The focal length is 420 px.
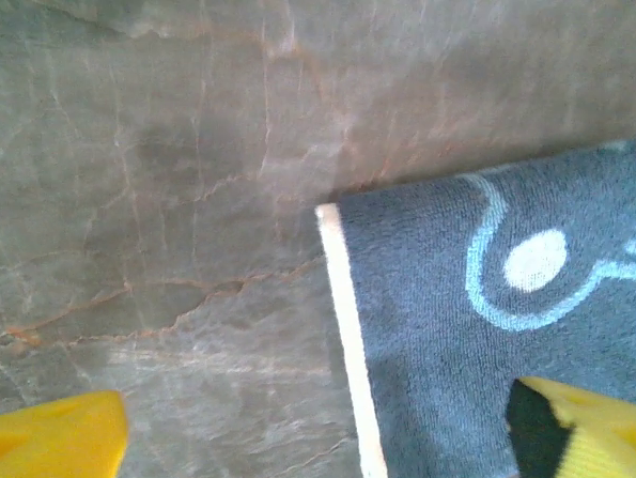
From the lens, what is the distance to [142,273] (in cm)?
13.5

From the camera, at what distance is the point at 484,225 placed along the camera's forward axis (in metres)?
0.138

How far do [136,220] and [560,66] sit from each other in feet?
0.542

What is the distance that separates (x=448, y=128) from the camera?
0.508 feet

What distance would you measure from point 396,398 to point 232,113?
0.113 metres

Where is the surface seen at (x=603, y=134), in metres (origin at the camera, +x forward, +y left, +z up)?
(0.174, -0.117, 0.043)

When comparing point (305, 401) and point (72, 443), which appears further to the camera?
point (305, 401)

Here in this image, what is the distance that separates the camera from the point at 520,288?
14.9cm

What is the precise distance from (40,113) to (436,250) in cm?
12.7

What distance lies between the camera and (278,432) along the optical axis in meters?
0.159

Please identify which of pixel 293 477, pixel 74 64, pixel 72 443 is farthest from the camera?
pixel 293 477

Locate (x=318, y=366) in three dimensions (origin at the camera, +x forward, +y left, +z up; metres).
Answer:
(0.159, 0.000, -0.048)

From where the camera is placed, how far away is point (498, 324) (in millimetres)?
152

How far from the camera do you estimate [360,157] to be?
148mm

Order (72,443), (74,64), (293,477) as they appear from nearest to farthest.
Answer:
(72,443) → (74,64) → (293,477)

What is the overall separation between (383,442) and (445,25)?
0.502 feet

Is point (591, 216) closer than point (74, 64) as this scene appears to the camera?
No

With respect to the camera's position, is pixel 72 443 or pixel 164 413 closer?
pixel 72 443

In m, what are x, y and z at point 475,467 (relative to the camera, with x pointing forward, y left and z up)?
(0.170, -0.064, -0.093)

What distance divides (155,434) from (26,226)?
0.082 meters

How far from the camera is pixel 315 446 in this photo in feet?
0.541

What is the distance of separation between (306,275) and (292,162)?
4.0 centimetres

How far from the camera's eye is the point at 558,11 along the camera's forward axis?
0.518ft
